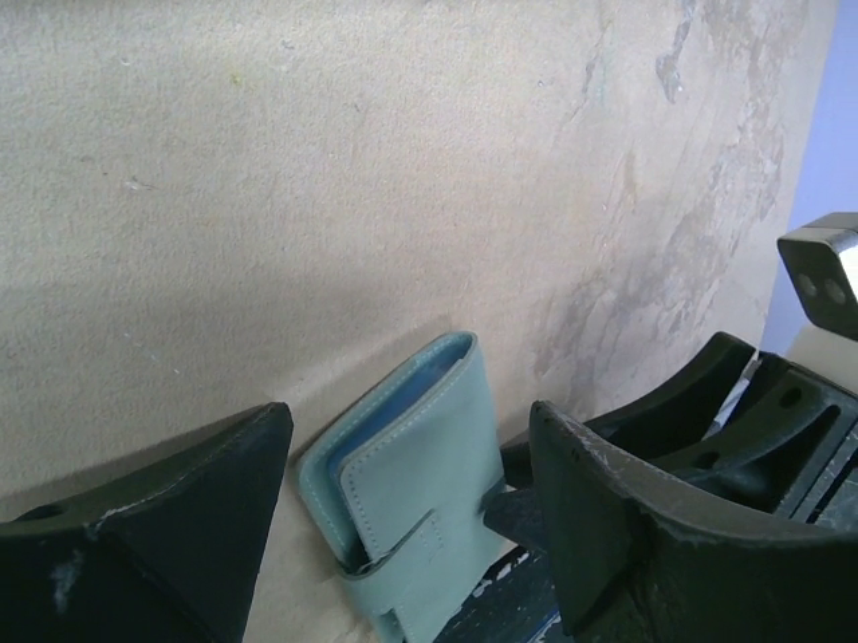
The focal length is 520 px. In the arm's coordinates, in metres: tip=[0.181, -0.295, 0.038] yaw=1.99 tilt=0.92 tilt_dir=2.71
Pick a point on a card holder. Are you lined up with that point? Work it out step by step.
Card holder: pixel (397, 481)
Where the gripper would land if lowered straight down: (345, 385)
Gap right in the picture: about 0.004 m
Gap up in the picture: about -0.027 m
Picture right, in the arm's axes = (cos(yaw), sin(yaw)) = (cos(1.99), sin(1.99)) = (-0.407, 0.913)
Picture up, in the arm's axes = (-sin(yaw), cos(yaw)) = (-0.913, -0.407)
Move = gap right * picture right + gap up * picture up = 0.004 * (-0.407, 0.913) + (-0.027) * (-0.913, -0.407) = (0.023, 0.015) m
New position = tip + move = (0.181, -0.295) + (0.023, 0.015) = (0.204, -0.280) m
Length of the move = sqrt(0.023^2 + 0.015^2) = 0.027 m
Lined up (within 0.02 m)? 0.027 >= 0.02, so no
